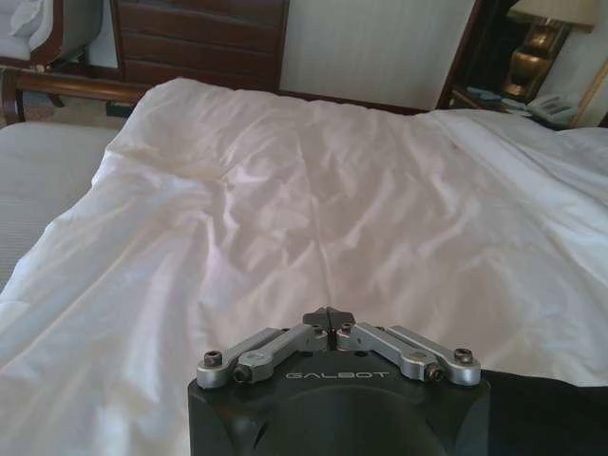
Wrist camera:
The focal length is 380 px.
As far as I can tell, the spot at pixel (x=278, y=290) is 23.6 inches from the camera.
Measured from the camera, the spot at pixel (x=541, y=365) is 23.1 inches away.
The spot at pixel (x=515, y=153) is at a depth of 45.5 inches.
Measured from the camera, the spot at pixel (x=262, y=111) is 48.1 inches away.
Measured from the camera, the spot at pixel (x=355, y=126) is 50.3 inches away.
Measured from the camera, the spot at pixel (x=551, y=17) is 73.4 inches away.
From the lens, the spot at pixel (x=209, y=346) is about 20.1 inches away.
The vector from the spot at pixel (x=209, y=346) to the spot at pixel (x=278, y=290) has a length of 5.6 inches.
